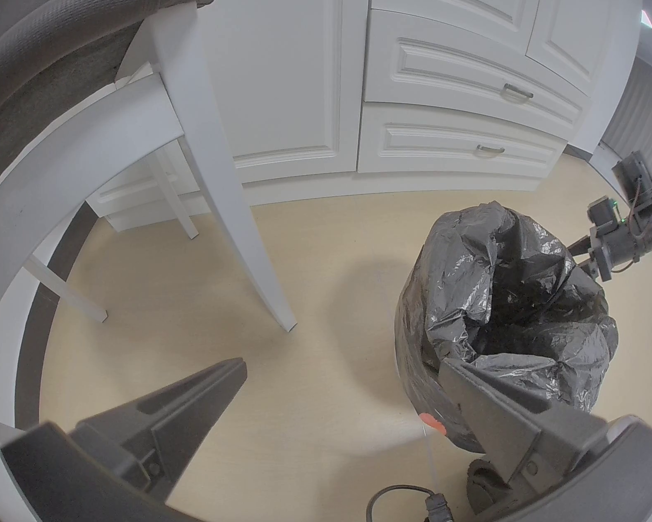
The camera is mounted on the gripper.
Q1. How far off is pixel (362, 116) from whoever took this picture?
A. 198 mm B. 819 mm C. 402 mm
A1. C

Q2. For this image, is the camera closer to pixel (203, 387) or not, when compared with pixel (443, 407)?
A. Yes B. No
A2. A

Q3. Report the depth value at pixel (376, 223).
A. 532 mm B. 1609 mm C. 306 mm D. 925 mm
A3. A

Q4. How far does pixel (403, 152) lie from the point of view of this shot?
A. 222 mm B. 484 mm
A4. B

